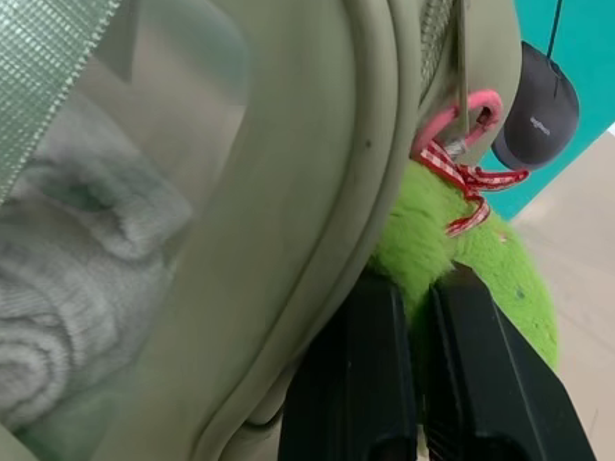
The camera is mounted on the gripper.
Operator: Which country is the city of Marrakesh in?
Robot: Marrakesh is in Morocco.
Operator: From where this photo was taken, how far away is the spot at (451,257)? Round it. Answer in a sentence.
Robot: The distance from the camera to the spot at (451,257) is 0.09 m.
Operator: Given the green plush keychain near (510,278) and the spot at (36,300), return the one farther from the camera. Answer in a sentence.
Robot: Of the pair the green plush keychain near (510,278) and the spot at (36,300), the one farther out is the spot at (36,300).
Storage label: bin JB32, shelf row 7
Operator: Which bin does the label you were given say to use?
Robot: The label says to use bin JB32.
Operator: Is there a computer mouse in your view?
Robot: Yes, there is.
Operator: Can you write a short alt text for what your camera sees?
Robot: A close-up of a pale green bag with a fuzzy green plush charm hanging from it, beside dark gripper fingers.
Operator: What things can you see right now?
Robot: I can see a pale green bag, rolled grey fabric behind a clear panel, a fuzzy green plush, a pink clip, a red and white checked ribbon, a dark mouse and black gripper fingers.
Operator: Depth to the spot at (145,203), please. Round it. Answer in a sentence.
Robot: The spot at (145,203) appears at a camera distance of 0.15 m.
Operator: Is the spot at (301,71) nearer to the camera than the spot at (125,246), or the other way round? Answer in a sentence.
Robot: In this photo, of the spot at (125,246) and the spot at (301,71), the one closer to the camera is the spot at (301,71).
